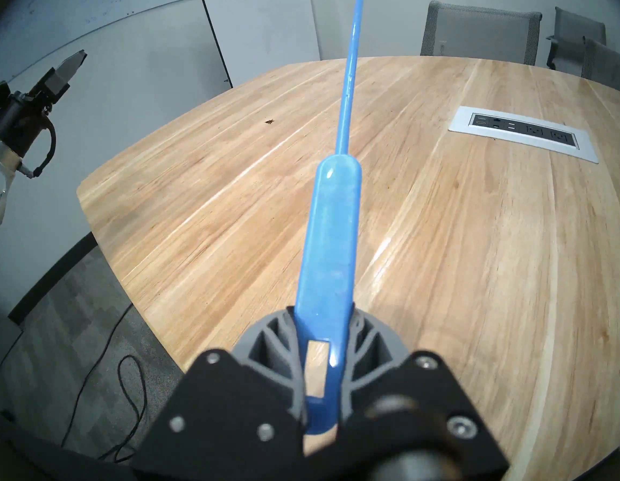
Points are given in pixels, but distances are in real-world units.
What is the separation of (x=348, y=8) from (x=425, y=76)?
7.786ft

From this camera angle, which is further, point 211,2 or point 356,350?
point 211,2

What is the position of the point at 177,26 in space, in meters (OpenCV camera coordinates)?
(-0.995, -1.584, 1.647)

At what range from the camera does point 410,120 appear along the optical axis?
45.8 centimetres

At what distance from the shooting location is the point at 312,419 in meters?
0.102

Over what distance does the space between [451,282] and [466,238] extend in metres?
0.061

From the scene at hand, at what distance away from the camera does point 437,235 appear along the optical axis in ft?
0.871

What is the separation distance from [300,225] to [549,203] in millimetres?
299

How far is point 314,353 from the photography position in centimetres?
19.7

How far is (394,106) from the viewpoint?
1.687 feet

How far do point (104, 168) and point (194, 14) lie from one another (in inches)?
76.45

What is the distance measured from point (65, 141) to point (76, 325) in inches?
44.09

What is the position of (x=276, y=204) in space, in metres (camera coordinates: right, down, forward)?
(-0.046, -0.048, 0.354)

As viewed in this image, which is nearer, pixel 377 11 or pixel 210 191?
pixel 210 191

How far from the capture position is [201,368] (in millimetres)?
73

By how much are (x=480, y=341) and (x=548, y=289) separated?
3.49 inches

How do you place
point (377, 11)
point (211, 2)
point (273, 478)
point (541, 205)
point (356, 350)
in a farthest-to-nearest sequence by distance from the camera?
point (377, 11), point (211, 2), point (541, 205), point (356, 350), point (273, 478)

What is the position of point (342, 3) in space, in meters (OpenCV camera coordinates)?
(0.297, -2.279, 2.172)

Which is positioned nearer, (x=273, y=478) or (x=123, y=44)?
(x=273, y=478)

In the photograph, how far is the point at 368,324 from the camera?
10.0cm

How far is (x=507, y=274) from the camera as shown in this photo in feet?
0.716

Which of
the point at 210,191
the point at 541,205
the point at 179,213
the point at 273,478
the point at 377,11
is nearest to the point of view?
the point at 273,478

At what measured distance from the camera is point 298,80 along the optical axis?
791mm
